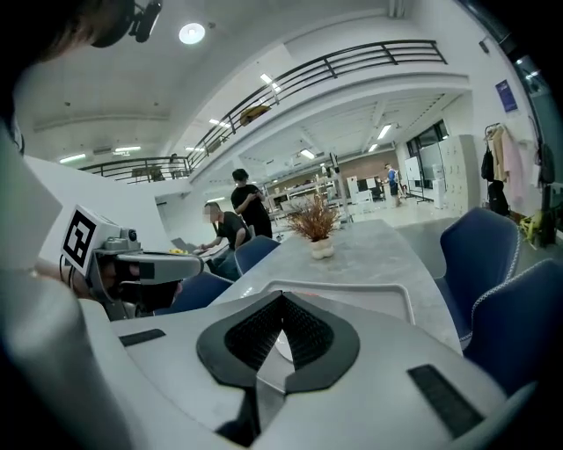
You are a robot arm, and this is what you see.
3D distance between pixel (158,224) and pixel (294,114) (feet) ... 10.8
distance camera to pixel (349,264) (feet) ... 1.4
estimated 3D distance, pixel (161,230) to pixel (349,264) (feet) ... 10.1
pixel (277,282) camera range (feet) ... 1.4
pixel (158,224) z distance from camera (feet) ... 6.7
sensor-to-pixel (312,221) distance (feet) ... 1.6
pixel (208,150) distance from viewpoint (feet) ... 11.5
